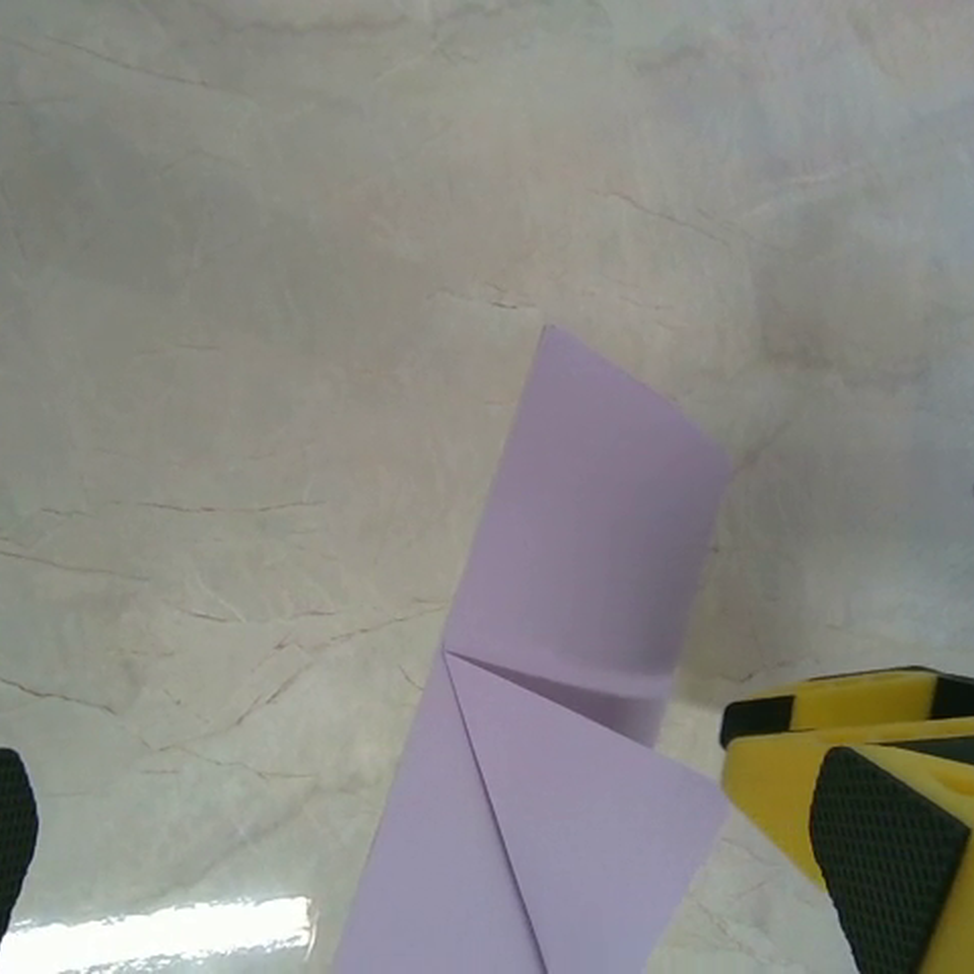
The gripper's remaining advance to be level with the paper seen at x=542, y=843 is 9.6 centimetres.
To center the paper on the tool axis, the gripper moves 3.8 centimetres to the right and 12.3 centimetres down.
